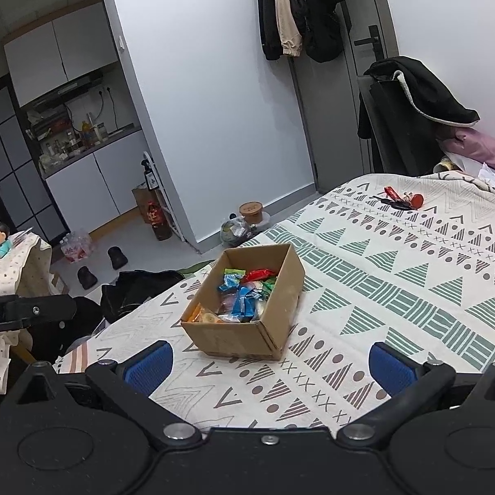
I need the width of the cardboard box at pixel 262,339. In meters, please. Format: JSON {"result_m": 0.180}
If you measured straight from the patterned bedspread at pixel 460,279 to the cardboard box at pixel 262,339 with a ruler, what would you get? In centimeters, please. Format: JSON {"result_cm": 37.9}
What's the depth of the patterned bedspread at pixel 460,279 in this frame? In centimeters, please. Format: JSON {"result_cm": 49.1}
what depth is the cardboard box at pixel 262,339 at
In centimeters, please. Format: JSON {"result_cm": 44.2}
